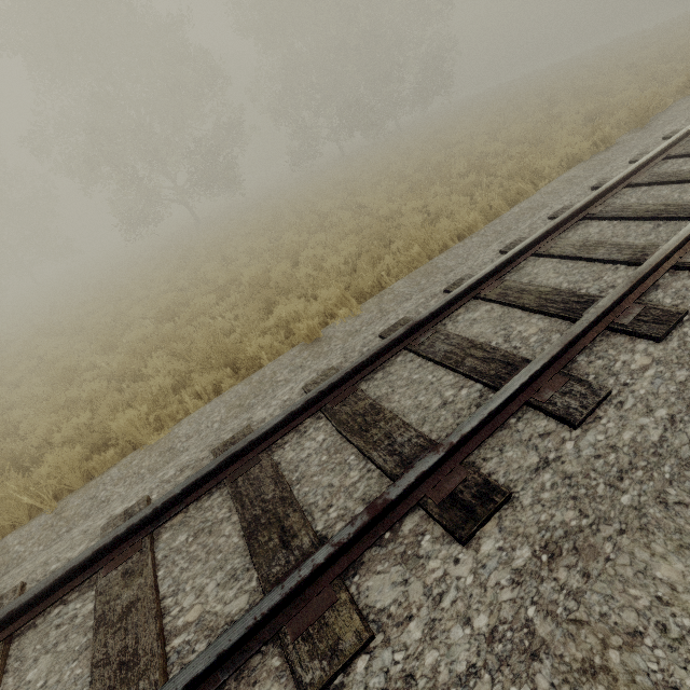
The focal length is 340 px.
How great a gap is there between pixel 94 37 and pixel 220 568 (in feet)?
109

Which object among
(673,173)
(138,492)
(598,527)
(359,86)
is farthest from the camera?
(359,86)

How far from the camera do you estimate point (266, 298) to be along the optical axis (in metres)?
8.27

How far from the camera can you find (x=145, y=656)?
7.57 feet

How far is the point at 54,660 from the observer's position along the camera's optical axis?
2.56 meters

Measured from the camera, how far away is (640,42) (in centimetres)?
2447

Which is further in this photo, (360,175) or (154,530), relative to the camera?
(360,175)

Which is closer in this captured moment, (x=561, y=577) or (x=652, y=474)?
(x=561, y=577)

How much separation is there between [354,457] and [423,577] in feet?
3.72

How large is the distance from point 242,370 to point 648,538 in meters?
5.38

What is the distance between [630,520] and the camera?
6.97 ft

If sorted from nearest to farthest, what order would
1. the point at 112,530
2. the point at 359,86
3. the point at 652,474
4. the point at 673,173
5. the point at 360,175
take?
the point at 652,474 → the point at 112,530 → the point at 673,173 → the point at 360,175 → the point at 359,86

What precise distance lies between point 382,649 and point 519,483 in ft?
4.41

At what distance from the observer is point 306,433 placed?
3588mm

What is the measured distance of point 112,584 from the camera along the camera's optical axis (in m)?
2.86

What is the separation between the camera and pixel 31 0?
2028 cm

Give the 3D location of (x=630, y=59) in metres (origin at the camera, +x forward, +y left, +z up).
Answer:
(19.30, -15.95, 15.95)

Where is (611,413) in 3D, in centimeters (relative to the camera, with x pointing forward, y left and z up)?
(259, -200, -51)

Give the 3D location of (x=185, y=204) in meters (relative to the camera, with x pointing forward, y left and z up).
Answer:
(29.38, 13.54, 11.98)

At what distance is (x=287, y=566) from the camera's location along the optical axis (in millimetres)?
2461

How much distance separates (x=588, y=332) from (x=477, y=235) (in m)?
3.96

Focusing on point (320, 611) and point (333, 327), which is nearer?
point (320, 611)
